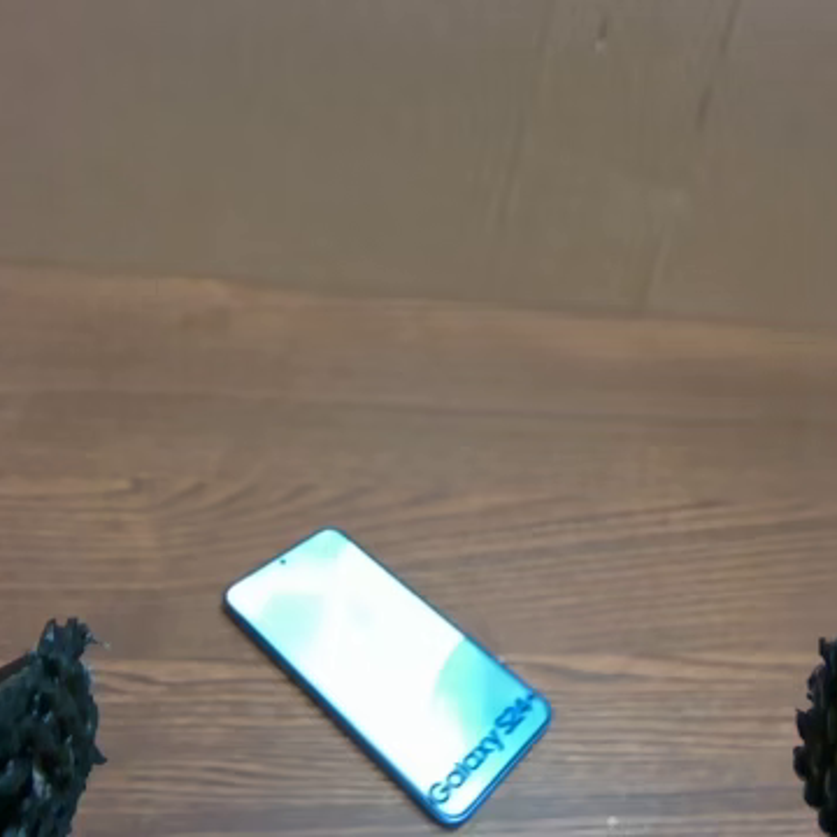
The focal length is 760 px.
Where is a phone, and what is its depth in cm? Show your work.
Pixel: (419, 694)
Endpoints: (270, 563), (506, 774)
Span in pixels = sqrt((506 - 270)**2 + (774 - 563)**2) = 317 px
Physical span ~ 15.6 cm
Depth = focal length * physical span / span in pixels = 760 * 15.6 / 317 = 37.4 cm
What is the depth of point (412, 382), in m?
0.56
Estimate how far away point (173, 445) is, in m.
0.47
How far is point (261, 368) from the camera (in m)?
0.55
